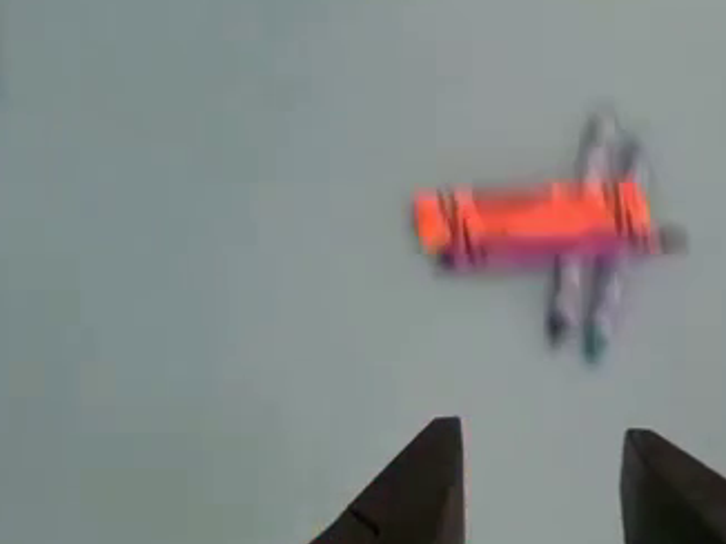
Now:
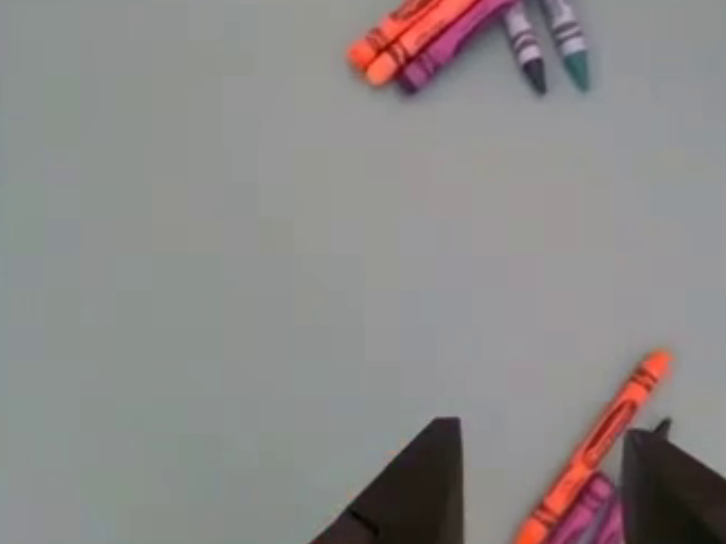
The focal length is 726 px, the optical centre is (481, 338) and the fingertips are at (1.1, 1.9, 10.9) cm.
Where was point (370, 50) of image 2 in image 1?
[437, 212]
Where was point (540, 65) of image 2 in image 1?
[565, 326]
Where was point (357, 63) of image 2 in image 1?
[417, 217]
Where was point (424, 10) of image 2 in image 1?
[504, 214]
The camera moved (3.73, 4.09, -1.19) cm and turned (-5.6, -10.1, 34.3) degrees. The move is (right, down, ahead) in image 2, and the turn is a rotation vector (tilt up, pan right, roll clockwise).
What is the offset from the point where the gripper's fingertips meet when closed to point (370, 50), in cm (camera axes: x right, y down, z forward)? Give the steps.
Match in image 1: (437, 212)
Lens distortion: small
With the camera's turn undone = (437, 212) rotated by (5.6, 10.1, -34.3) degrees = (473, 153)
Shift in x = 473 - 370 = 103 px
Pixels from centre = 473 - 481 = -8 px
Depth = (focal length * move right - pixels from centre * move ahead) / shift = (726 * 3.73 - (-8) * (-1.19)) / 103 = (2707.98 - 9.52) / 103 = 2698.46 / 103 = 26.2 cm
Right of the camera = (x - centre x) * depth / focal length = (370 - 481) * 26.2 / 726 = -4.0 cm
Down from the camera = (y - centre y) * depth / focal length = (50 - 338) * 26.2 / 726 = -10.4 cm
From the fingertips = (right, down, depth) - fingertips = (-4.0, -10.4, 26.2) - (1.1, 1.9, 10.9) = (-5.1, -12.3, 15.3) cm
Is that point where the fingertips would close? no
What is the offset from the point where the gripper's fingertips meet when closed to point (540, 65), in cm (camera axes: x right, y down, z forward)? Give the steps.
Match in image 1: (565, 326)
Lens distortion: small
With the camera's turn undone = (565, 326) rotated by (5.6, 10.1, -34.3) degrees = (649, 171)
Shift in x = 649 - 540 = 109 px
Pixels from centre = 649 - 481 = 168 px
Depth = (focal length * move right - pixels from centre * move ahead) / shift = (726 * 3.73 - 168 * (-1.19)) / 109 = (2707.98 - (-199.92)) / 109 = 2907.9 / 109 = 26.7 cm
Right of the camera = (x - centre x) * depth / focal length = (540 - 481) * 26.7 / 726 = 2.2 cm
Down from the camera = (y - centre y) * depth / focal length = (65 - 338) * 26.7 / 726 = -10.0 cm
From the fingertips = (right, down, depth) - fingertips = (2.2, -10.0, 26.7) - (1.1, 1.9, 10.9) = (1.1, -11.9, 15.8) cm
Is that point where the fingertips would close? no
